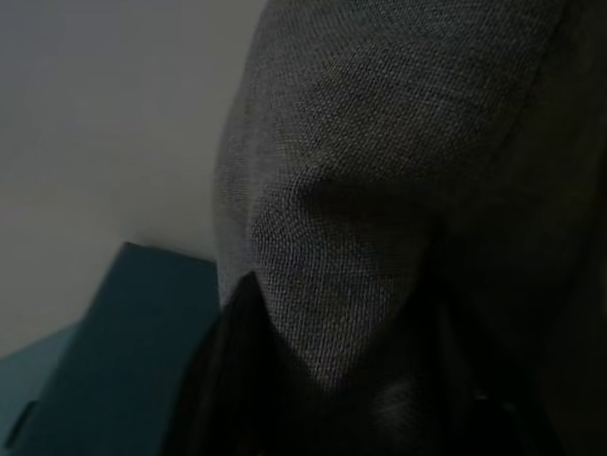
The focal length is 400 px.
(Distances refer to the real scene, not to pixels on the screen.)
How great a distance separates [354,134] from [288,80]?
2.1cm

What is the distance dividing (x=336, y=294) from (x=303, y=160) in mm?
27

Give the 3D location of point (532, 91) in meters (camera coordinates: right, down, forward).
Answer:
(0.041, -0.025, 0.070)

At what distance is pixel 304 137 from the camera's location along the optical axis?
0.07 metres

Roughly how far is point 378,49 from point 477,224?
4.6cm

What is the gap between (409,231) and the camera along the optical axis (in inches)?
3.15

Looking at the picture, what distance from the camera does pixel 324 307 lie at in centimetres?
8.1

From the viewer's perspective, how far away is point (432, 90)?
0.07m

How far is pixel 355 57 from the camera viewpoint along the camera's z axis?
7.2 cm

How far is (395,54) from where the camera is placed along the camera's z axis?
69mm

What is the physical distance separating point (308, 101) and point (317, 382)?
2.29 inches

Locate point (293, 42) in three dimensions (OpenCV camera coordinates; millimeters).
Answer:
(-2, -39, 82)

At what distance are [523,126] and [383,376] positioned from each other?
58mm

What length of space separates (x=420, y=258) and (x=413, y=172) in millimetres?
20

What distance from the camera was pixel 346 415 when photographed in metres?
0.09

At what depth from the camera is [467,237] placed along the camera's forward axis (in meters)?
0.09

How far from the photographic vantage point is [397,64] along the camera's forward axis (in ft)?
0.23

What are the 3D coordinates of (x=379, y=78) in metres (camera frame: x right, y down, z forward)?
(0.013, -0.027, 0.070)
